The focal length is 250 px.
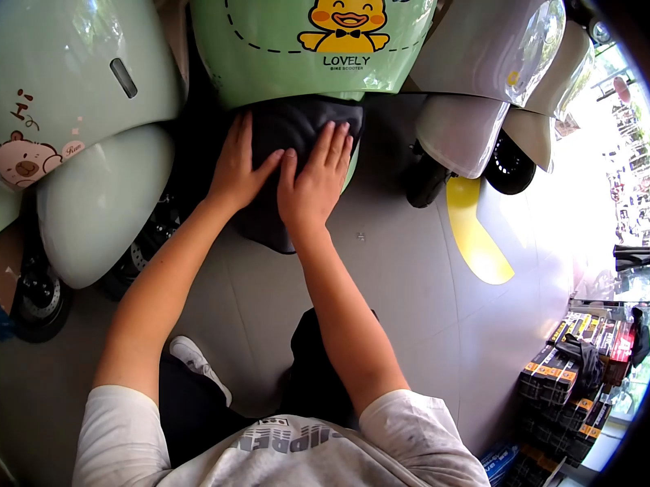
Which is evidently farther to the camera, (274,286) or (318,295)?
(274,286)

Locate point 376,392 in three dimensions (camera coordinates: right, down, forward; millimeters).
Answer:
(76, 198, 288)

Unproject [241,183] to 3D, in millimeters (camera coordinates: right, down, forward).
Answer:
(-122, -89, 346)

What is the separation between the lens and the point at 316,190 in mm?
351

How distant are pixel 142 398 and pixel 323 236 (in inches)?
12.85

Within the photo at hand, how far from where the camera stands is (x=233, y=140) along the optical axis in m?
0.359

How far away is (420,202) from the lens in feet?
2.466

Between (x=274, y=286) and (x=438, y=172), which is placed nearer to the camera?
(x=438, y=172)

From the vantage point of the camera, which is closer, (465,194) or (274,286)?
(274,286)

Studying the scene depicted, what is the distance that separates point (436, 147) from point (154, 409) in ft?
2.352

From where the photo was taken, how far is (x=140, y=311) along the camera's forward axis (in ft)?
0.723

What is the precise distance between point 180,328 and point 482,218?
1.316 metres

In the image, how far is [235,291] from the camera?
0.732 meters

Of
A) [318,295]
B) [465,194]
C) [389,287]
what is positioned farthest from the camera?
[465,194]

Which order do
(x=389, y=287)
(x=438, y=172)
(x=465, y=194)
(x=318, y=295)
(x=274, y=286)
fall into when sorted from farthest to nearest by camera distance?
(x=465, y=194), (x=389, y=287), (x=274, y=286), (x=438, y=172), (x=318, y=295)

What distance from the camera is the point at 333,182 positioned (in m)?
0.377

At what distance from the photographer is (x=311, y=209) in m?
0.353

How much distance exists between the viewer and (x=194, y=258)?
310mm

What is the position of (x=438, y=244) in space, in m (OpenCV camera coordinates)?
(0.453, 0.001, 0.924)

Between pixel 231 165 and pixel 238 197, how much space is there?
5.3 cm

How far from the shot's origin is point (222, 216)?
34.0cm

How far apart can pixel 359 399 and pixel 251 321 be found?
1.714 feet

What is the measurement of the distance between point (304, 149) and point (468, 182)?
1.076m
